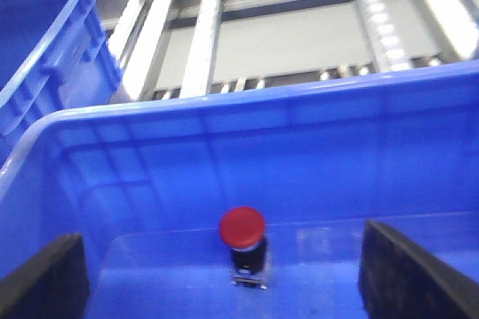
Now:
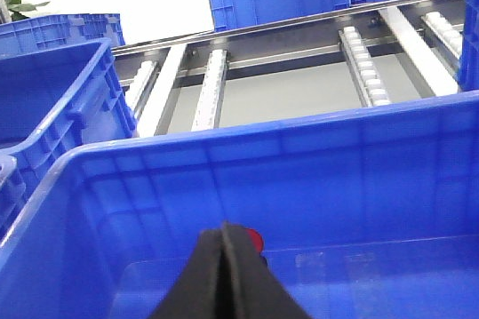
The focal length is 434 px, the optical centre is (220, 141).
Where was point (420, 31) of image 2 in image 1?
out of view
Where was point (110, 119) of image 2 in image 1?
[92, 71]
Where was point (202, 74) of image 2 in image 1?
[194, 16]
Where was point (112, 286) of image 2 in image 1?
[97, 263]
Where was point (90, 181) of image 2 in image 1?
[68, 152]
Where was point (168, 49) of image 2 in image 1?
out of view
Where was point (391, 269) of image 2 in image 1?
hidden
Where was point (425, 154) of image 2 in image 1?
[455, 126]
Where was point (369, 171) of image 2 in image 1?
[388, 145]
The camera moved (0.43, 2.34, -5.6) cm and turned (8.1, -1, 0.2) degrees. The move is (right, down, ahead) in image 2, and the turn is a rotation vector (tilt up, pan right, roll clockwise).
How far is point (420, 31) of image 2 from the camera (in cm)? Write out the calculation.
In image 1: out of view, so can't triangulate
Depth by eye: about 91.0 cm
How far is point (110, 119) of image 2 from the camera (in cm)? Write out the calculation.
In image 1: (92, 71)
Lens distortion: small
With the camera's turn undone = (92, 71) rotated by (-8.1, 1, -0.2) degrees = (102, 134)
Disparity in y = 134 - 119 = 15 px
Pixels from centre = 134 - 141 = -7 px
Depth = (focal length * move down - pixels from centre * move ahead) / disparity = (434 * 2.34 - (-7) * (-5.6)) / 15 = (1015.56 - 39.2) / 15 = 976.36 / 15 = 65.1 cm
